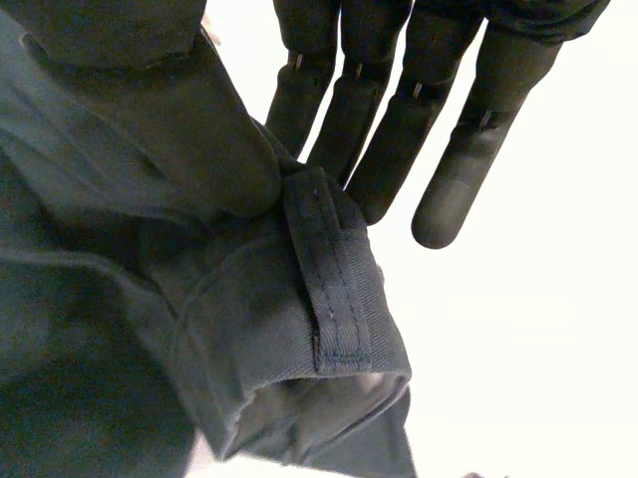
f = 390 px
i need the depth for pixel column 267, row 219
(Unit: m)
0.099 m.
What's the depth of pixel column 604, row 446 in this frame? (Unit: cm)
54.5 cm.
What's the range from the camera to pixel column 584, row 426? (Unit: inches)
21.8 in.
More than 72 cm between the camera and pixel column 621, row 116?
No.
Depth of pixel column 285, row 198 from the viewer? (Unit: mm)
97 mm.
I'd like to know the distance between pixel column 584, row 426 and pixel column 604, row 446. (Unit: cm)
3.2 cm.
